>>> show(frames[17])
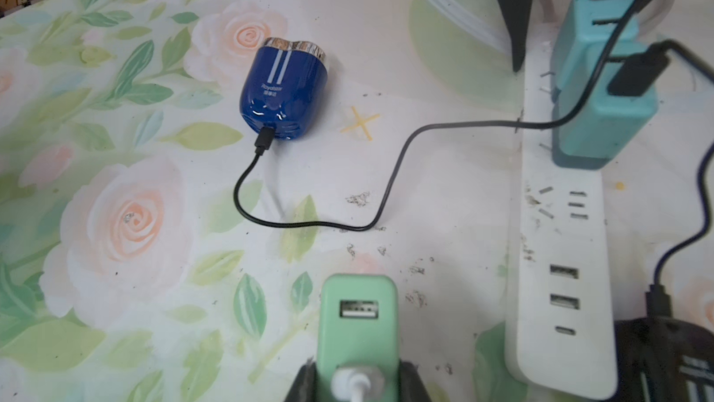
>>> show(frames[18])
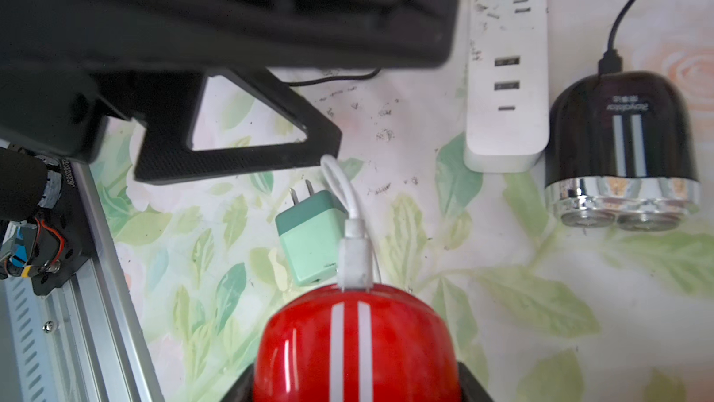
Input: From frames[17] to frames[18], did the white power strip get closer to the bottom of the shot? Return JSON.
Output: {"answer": "no"}
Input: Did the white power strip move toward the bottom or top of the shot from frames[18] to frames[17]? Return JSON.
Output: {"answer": "bottom"}
